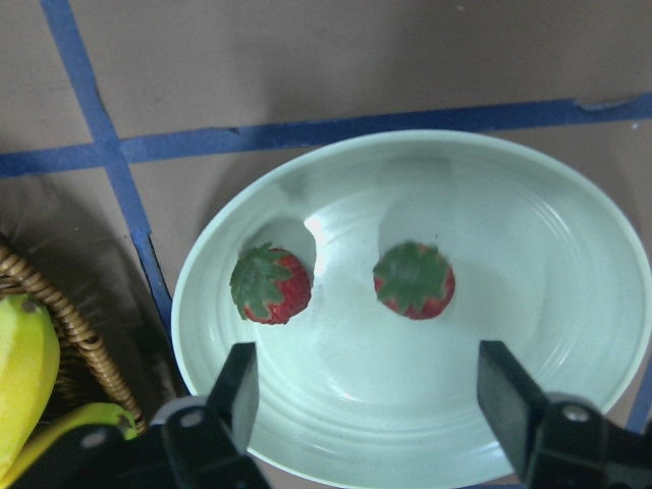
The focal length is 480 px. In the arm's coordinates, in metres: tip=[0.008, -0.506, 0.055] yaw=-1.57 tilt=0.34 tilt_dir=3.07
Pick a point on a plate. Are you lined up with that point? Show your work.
Plate: pixel (370, 406)
Going straight down, the gripper lands at: (366, 271)
Offset right in the image ~ 0.004 m
Offset up in the image ~ -0.086 m
Image right, in the arm's axes = (cos(yaw), sin(yaw)) = (cos(-1.57), sin(-1.57)) = (0.001, -1.000)
Image up, in the arm's axes = (-sin(yaw), cos(yaw)) = (1.000, 0.001)
Move = offset right * image right + offset up * image up = 0.004 * (0.001, -1.000) + (-0.086) * (1.000, 0.001) = (-0.086, -0.004) m
Target = tip + move = (0.008, -0.506) + (-0.086, -0.004) = (-0.078, -0.510) m
Length of the move = sqrt((-0.086)**2 + (-0.004)**2) = 0.086 m
Lined up (within 0.02 m)? 0.086 >= 0.02, so no
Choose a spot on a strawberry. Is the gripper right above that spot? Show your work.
Strawberry: pixel (270, 282)
Going straight down, the gripper lands at: (366, 271)
Offset right in the image ~ -0.037 m
Offset up in the image ~ 0.009 m (as if seen from straight overhead; perspective puts the point's pixel below the landing spot)
Image right, in the arm's axes = (cos(yaw), sin(yaw)) = (cos(-1.57), sin(-1.57)) = (0.001, -1.000)
Image up, in the arm's axes = (-sin(yaw), cos(yaw)) = (1.000, 0.001)
Move = offset right * image right + offset up * image up = -0.037 * (0.001, -1.000) + 0.009 * (1.000, 0.001) = (0.009, 0.037) m
Target = tip + move = (0.008, -0.506) + (0.009, 0.037) = (0.017, -0.469) m
Length of the move = sqrt(0.009**2 + 0.037**2) = 0.038 m
Lined up (within 0.02 m)? 0.038 >= 0.02, so no
